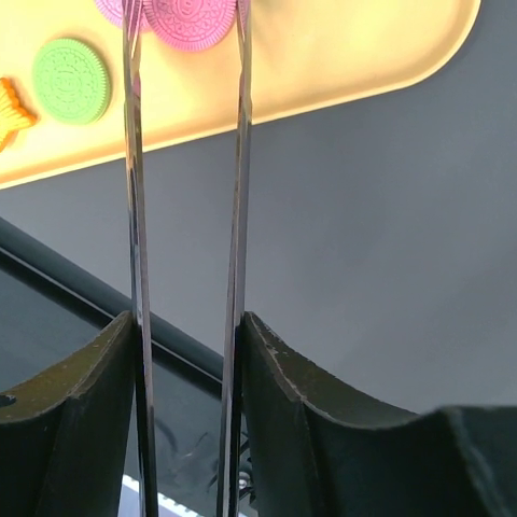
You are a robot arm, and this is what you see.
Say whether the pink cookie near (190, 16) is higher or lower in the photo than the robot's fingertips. higher
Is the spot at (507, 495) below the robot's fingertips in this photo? yes
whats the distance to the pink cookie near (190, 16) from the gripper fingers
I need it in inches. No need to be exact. 6 inches
